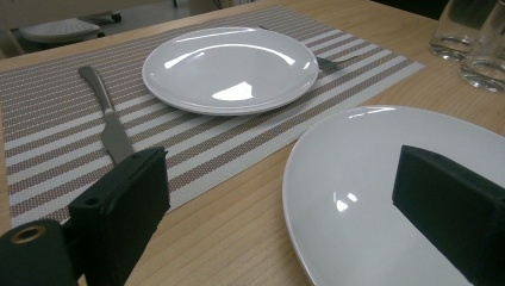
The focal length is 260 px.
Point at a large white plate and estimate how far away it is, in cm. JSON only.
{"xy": [223, 70], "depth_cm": 31.2}
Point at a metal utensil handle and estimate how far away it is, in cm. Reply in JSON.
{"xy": [88, 73], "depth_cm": 30.0}
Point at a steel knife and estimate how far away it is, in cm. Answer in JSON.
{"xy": [116, 142], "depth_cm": 22.4}
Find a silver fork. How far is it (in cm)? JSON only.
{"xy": [325, 63], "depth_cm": 33.5}
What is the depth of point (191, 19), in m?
0.44
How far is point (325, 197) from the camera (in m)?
0.19
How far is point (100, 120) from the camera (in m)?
0.25
